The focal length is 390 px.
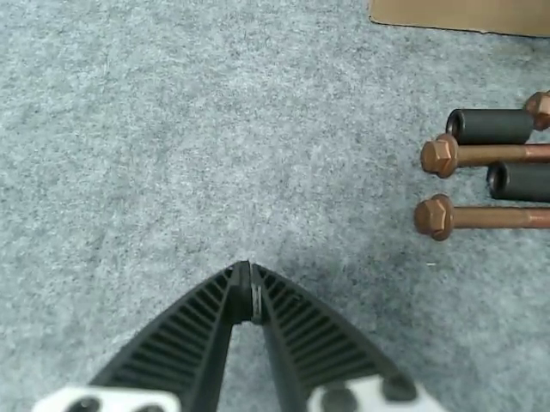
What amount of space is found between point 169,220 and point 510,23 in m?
0.22

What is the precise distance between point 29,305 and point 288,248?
11.3 cm

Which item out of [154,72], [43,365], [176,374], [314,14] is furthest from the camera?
[314,14]

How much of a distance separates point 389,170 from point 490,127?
50 mm

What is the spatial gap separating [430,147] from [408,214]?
3.3cm

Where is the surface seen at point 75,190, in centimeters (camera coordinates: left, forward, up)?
(9.5, 18.7, 0.8)

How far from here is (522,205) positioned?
0.18 m

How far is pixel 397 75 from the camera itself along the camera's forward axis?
0.22 metres

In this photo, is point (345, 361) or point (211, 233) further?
point (211, 233)

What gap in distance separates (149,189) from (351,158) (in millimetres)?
100

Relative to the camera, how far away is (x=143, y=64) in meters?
0.22

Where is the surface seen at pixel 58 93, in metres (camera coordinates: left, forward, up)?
(0.116, 0.210, 0.061)

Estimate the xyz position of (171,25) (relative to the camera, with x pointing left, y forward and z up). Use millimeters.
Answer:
(61, 231, 108)

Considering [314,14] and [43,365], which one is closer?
[43,365]

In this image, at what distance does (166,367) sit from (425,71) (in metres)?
0.20

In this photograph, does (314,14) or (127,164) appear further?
(314,14)

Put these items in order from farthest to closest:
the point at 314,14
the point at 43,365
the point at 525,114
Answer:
the point at 314,14, the point at 525,114, the point at 43,365

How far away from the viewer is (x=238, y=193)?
186 millimetres

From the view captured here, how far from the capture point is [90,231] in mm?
179

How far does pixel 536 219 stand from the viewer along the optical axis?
17.2 centimetres

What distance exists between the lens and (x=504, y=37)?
0.23 m

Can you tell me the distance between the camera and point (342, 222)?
0.18 m

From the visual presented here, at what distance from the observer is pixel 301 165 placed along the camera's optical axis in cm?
19.3
